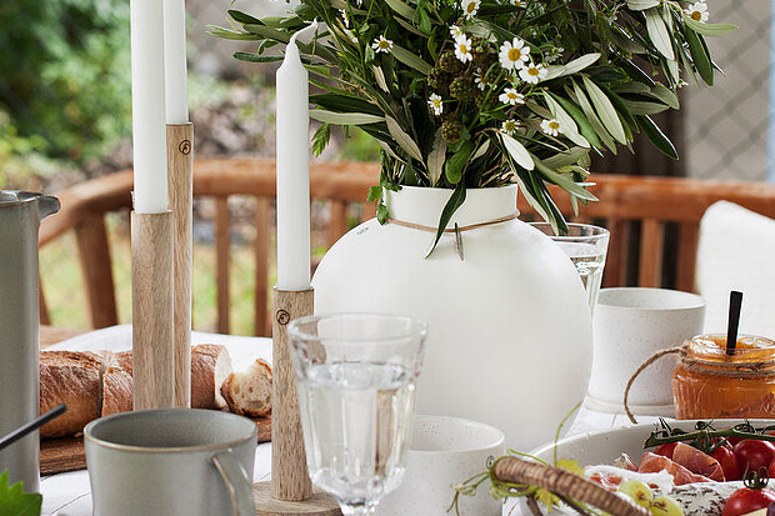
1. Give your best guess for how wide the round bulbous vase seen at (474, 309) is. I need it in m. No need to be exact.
0.2
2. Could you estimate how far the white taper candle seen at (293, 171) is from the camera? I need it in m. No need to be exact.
1.2
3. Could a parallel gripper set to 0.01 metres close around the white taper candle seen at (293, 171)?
No.
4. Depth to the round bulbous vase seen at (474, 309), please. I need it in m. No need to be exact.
1.2
